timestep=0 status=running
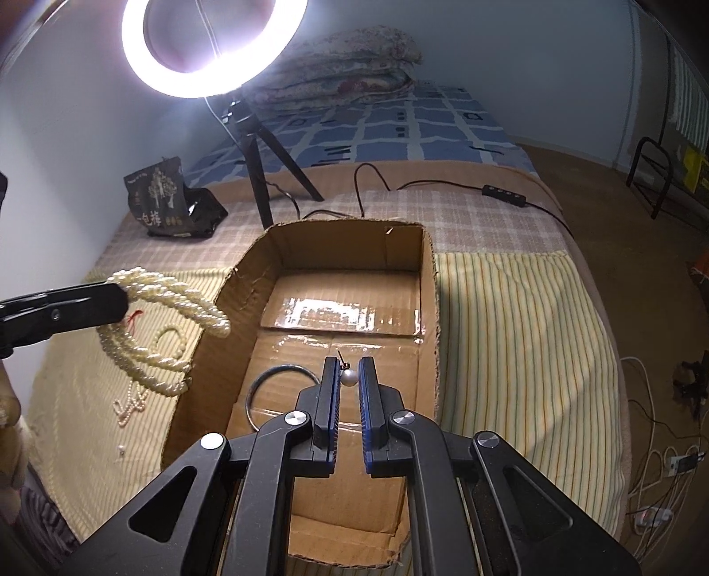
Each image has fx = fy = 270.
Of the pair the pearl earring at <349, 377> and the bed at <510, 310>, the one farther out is the bed.
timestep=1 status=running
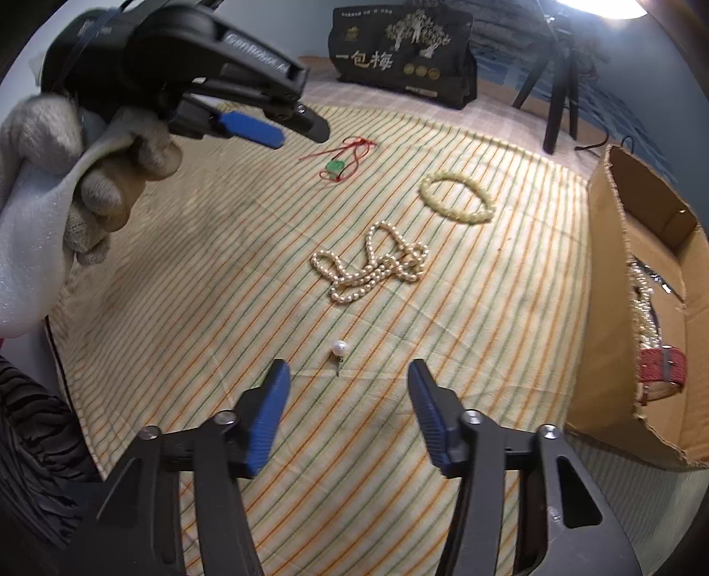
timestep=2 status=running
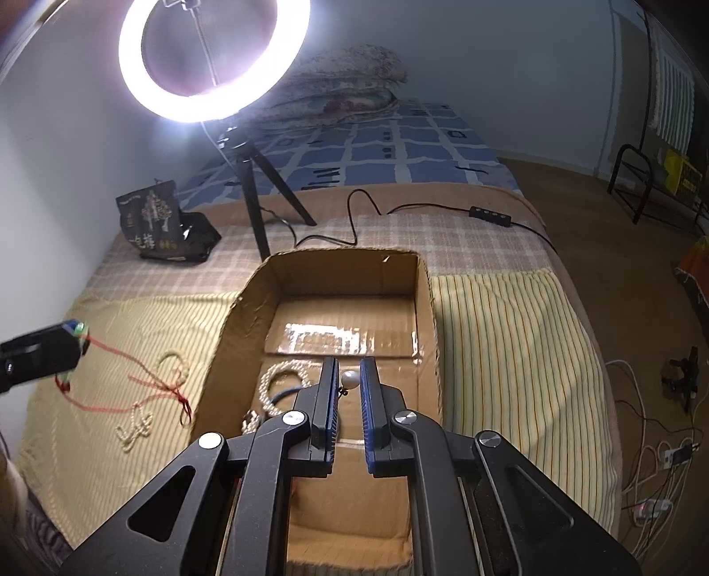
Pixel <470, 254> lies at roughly 327 millimeters from the camera.
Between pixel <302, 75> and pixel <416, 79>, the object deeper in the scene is pixel <416, 79>.
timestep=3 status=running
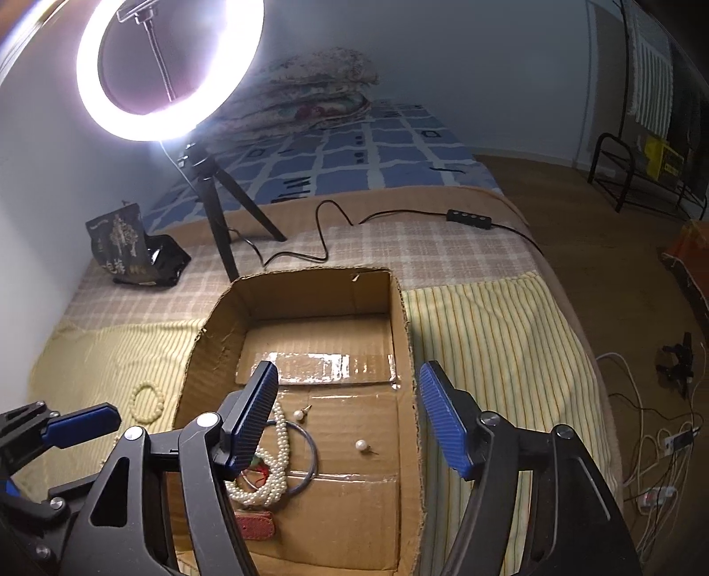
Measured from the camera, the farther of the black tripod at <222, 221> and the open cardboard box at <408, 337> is the black tripod.
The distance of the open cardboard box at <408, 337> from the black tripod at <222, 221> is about 266 millimeters.
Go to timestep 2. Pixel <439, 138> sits 699 millimeters from the camera.
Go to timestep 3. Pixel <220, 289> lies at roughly 345 millimeters from the camera.
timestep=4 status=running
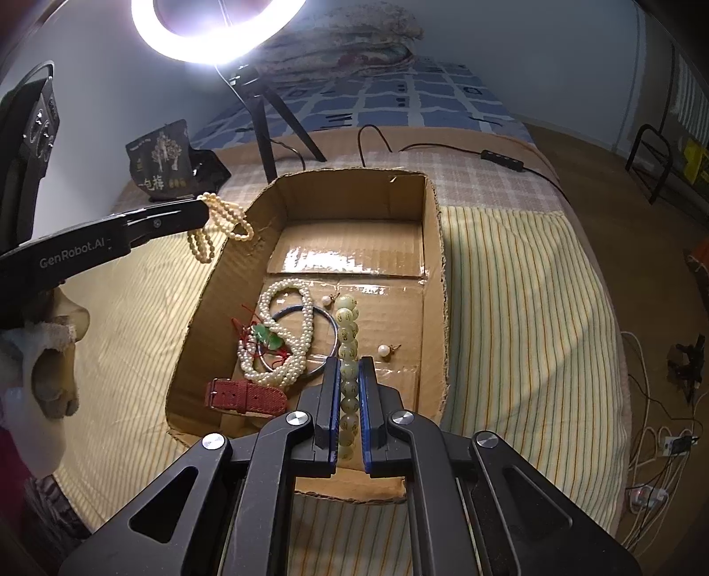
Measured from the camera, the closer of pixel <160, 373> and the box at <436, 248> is the box at <436, 248>.
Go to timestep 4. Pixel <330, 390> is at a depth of 94 millimeters.
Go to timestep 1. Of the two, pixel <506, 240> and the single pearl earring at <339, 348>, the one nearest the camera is the single pearl earring at <339, 348>.
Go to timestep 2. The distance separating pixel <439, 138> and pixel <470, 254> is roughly 575 millimeters.
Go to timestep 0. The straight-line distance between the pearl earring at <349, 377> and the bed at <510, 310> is 186 millimeters.
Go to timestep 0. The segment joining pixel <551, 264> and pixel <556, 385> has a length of 139 millimeters.
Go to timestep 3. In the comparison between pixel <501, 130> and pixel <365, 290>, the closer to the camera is pixel <365, 290>.
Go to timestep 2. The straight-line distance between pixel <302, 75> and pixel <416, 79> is 691 millimeters.
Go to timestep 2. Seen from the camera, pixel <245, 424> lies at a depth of 214 millimeters.
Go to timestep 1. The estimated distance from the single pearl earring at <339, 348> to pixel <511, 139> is 295 millimeters.
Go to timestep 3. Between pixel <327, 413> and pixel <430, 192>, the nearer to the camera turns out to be pixel <327, 413>.
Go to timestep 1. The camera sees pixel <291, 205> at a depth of 210 millimeters.
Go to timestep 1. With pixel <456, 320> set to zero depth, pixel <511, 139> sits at 86 millimeters.
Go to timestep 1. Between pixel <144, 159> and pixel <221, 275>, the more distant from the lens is pixel <221, 275>.
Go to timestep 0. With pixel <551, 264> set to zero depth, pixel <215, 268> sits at 102 millimeters.
